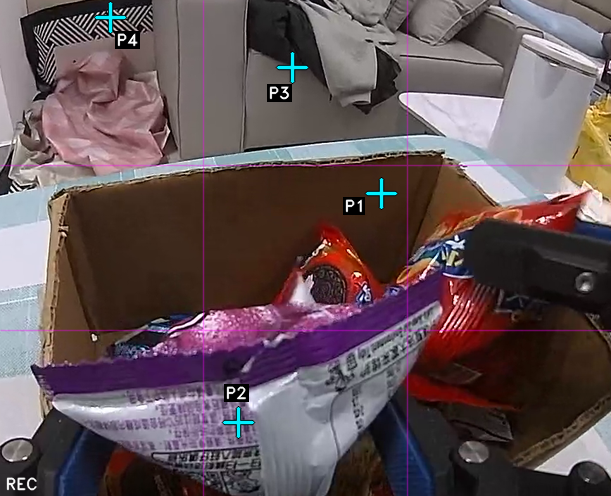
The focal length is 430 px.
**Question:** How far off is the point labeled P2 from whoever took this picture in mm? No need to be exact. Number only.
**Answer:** 75

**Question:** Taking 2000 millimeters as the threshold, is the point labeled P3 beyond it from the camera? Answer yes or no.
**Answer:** No

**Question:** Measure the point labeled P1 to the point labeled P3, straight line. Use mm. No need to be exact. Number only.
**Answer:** 1391

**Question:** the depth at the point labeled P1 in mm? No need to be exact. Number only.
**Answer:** 266

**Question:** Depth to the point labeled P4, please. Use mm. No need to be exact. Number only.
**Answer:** 1689

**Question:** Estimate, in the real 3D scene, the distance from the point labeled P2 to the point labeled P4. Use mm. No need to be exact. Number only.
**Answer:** 2166

